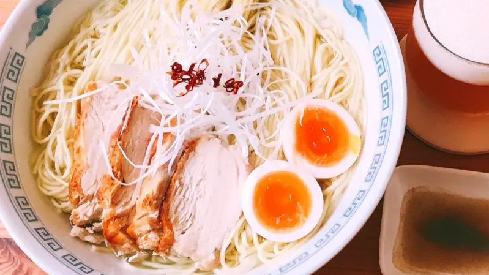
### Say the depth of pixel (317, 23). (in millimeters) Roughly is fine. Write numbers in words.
four hundred forty-three millimetres

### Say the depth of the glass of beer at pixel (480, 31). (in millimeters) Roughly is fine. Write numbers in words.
three hundred eighty-nine millimetres

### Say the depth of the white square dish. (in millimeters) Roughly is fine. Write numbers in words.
four hundred twenty-four millimetres

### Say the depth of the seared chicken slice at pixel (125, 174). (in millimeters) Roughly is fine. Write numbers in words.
four hundred five millimetres

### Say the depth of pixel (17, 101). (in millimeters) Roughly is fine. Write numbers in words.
four hundred twelve millimetres

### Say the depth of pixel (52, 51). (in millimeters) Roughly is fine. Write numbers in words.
four hundred thirty-six millimetres

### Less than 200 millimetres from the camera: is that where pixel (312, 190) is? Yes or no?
no

